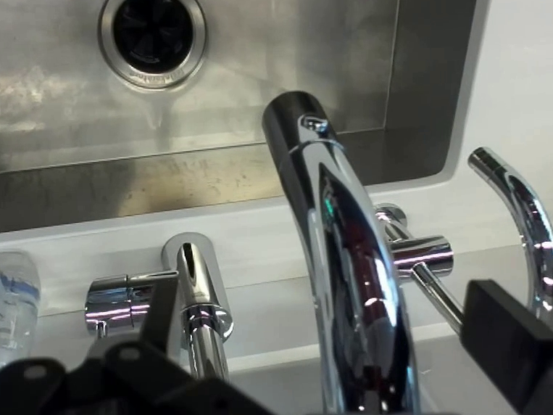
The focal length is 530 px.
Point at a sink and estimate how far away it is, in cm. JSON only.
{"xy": [11, 112], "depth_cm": 60.3}
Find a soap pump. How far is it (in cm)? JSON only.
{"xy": [7, 301], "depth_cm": 45.7}
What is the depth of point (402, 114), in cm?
65.2
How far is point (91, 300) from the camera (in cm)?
44.8
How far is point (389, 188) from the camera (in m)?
0.548
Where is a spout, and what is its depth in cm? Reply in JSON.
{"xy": [355, 271], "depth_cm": 17.2}
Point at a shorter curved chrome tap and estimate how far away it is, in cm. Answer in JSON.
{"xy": [533, 236], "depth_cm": 32.2}
